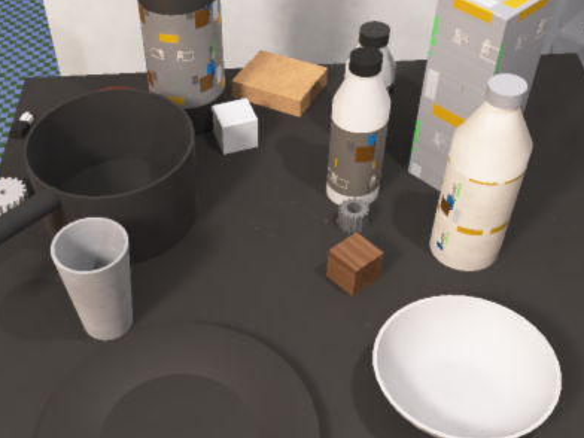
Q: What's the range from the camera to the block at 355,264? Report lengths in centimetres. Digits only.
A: 74.5
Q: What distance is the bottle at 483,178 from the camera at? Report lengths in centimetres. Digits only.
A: 71.0
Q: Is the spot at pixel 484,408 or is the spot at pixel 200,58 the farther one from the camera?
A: spot at pixel 200,58
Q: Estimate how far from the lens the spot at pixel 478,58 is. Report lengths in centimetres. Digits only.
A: 75.0
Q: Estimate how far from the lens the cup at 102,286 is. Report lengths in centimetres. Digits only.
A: 65.8
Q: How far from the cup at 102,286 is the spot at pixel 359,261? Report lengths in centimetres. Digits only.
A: 24.0
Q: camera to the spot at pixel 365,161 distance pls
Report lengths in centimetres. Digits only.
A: 81.0
